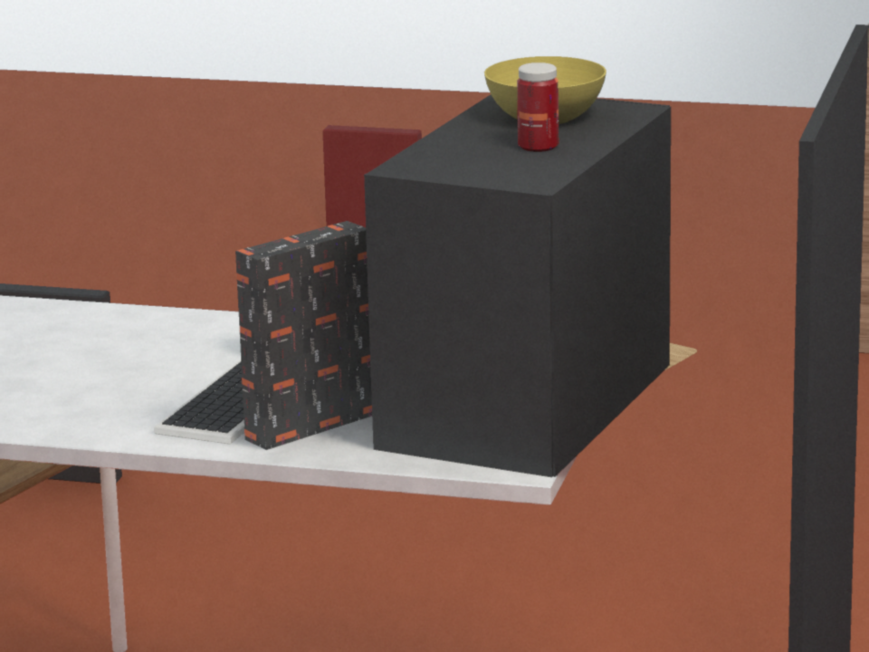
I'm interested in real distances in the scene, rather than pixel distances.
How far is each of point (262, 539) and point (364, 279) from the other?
174.8cm

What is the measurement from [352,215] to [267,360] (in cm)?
359.3

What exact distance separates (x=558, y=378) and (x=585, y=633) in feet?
4.896

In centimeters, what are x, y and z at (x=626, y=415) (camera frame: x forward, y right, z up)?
(656.8, 44.3, -20.6)

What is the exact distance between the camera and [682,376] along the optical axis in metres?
6.791

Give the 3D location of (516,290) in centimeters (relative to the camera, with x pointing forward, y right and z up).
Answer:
(408.1, 11.7, 5.1)

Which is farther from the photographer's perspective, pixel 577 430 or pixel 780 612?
pixel 780 612

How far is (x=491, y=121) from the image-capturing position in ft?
14.331

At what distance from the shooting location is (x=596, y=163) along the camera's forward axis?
4.155m

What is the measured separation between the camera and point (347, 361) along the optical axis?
170.80 inches

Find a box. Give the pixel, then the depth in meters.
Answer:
(304, 334), 4.271 meters

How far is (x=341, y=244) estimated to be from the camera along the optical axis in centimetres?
427.2

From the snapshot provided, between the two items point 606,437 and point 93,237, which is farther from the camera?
point 93,237

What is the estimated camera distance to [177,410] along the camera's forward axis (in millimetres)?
4396

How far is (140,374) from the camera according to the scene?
4593 millimetres

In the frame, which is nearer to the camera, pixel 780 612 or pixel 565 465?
pixel 565 465

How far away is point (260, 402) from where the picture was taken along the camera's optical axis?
4.262 m

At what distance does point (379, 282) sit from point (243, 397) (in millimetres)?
296
